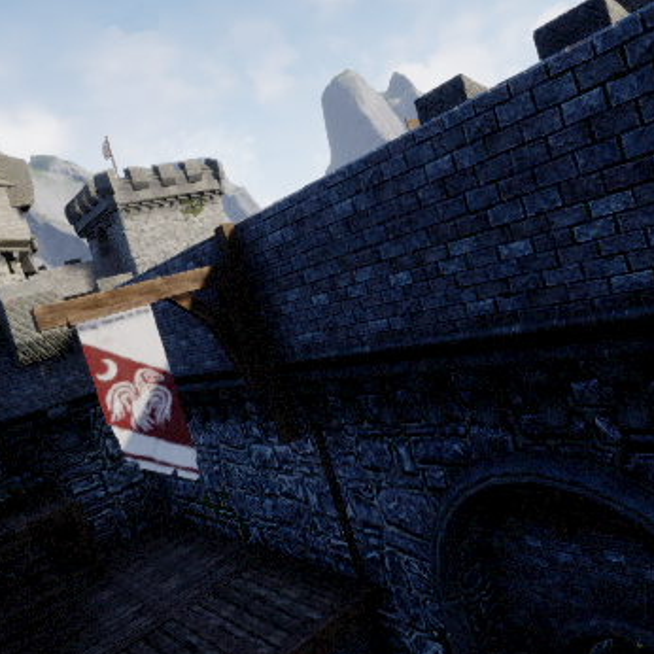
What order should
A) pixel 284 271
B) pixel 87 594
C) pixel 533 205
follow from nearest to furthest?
pixel 533 205 < pixel 284 271 < pixel 87 594

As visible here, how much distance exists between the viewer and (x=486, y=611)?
1018cm

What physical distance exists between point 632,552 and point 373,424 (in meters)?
4.17

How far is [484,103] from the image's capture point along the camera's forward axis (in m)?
6.07

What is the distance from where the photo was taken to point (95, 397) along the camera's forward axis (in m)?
18.3

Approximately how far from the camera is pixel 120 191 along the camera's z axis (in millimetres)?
52849

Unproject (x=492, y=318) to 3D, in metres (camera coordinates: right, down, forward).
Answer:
(1.93, -0.11, 6.84)

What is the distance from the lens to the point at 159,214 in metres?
55.1

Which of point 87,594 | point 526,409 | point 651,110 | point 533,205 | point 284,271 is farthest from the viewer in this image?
point 87,594

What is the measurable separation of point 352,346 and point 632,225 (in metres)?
4.69

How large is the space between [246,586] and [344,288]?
7.51 m

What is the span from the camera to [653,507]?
629 centimetres

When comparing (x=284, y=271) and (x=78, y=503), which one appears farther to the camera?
(x=78, y=503)

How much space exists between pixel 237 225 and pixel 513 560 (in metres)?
7.25

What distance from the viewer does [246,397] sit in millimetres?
12489

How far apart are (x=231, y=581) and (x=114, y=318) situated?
7.09 m

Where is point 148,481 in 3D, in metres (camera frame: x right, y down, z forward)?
(-5.29, 4.59, 19.35)

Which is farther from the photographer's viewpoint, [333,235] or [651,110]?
[333,235]

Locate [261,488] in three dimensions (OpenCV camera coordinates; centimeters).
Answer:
(-137, 355, 1397)

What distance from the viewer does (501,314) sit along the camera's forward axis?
6714mm

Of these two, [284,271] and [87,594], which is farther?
[87,594]

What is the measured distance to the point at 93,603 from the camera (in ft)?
49.1

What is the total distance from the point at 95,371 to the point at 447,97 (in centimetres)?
802
